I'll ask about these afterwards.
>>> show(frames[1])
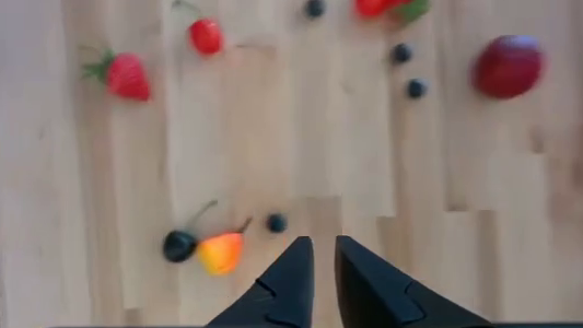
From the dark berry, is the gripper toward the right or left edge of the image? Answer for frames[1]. Right
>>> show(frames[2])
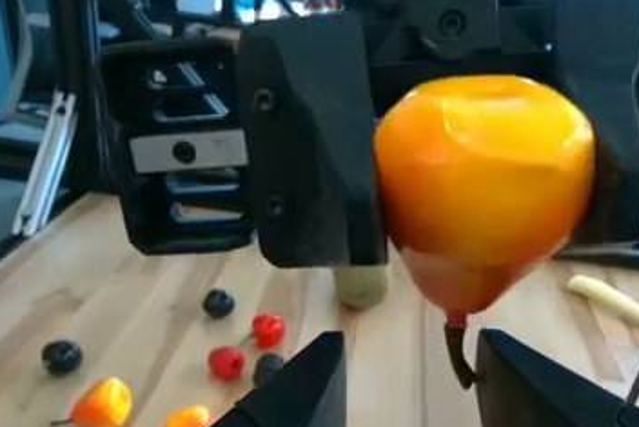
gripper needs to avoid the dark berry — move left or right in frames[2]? Right
